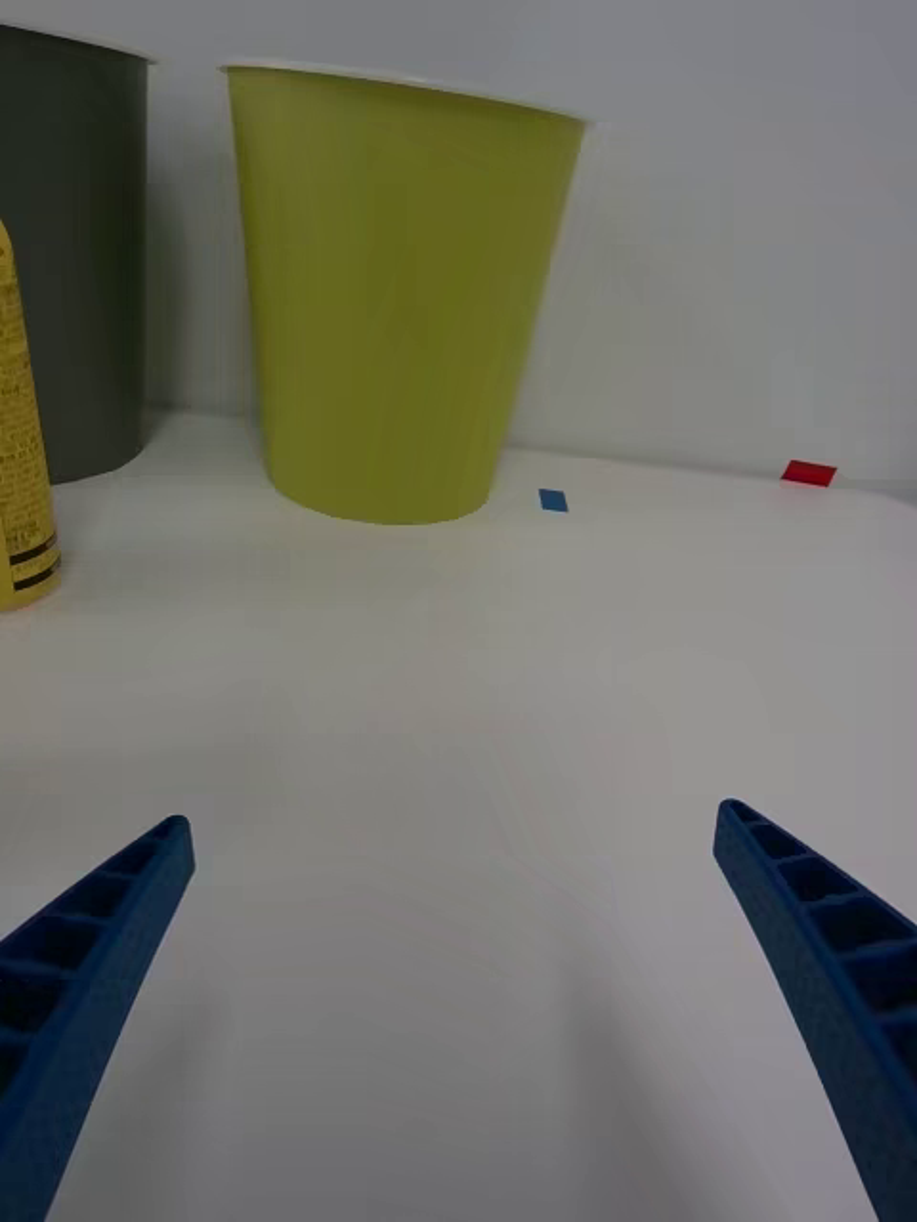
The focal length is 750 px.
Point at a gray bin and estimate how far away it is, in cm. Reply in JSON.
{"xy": [71, 138], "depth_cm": 36.9}
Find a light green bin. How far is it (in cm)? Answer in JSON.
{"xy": [396, 281], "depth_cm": 38.9}
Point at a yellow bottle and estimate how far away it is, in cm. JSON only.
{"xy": [29, 558], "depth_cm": 33.6}
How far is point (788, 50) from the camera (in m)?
0.49
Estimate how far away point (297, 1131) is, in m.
0.18
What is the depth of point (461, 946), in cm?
22.7
